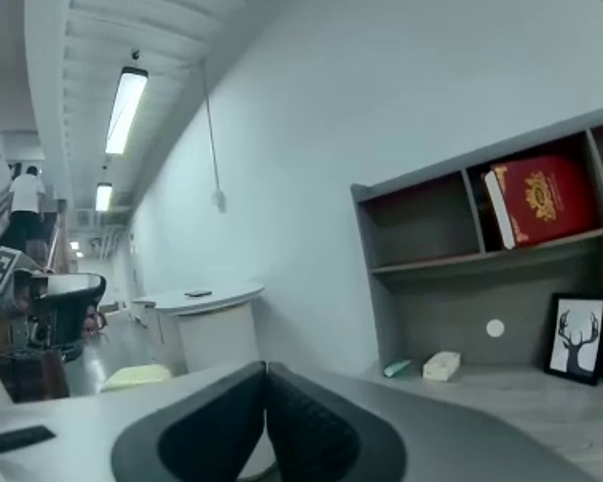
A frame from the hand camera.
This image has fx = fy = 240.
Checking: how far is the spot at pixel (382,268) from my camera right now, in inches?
26.3 in
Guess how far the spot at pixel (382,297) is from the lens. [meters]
0.713 m
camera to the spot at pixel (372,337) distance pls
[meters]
0.832 m
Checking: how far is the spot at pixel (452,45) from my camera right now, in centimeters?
55.6 cm
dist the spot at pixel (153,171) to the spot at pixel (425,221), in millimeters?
2841 mm
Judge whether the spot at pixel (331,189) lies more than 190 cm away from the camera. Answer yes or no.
no
